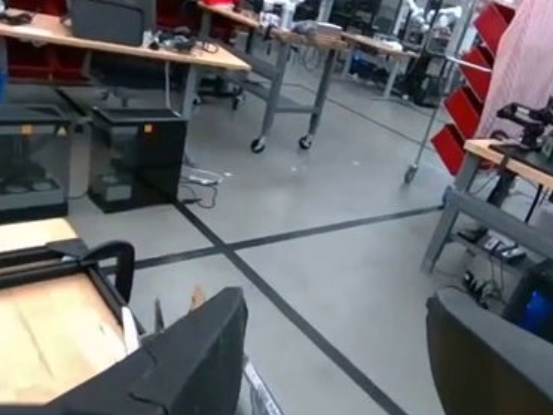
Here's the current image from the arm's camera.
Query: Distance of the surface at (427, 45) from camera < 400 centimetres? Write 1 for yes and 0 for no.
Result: 0
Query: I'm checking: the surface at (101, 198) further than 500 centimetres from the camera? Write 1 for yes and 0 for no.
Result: 0
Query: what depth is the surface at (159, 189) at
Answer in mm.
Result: About 2908 millimetres.
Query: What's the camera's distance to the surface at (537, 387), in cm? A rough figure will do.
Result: About 6 centimetres.
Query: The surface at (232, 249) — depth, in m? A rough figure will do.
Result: About 2.63 metres.
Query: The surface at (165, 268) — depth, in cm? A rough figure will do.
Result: About 234 centimetres.
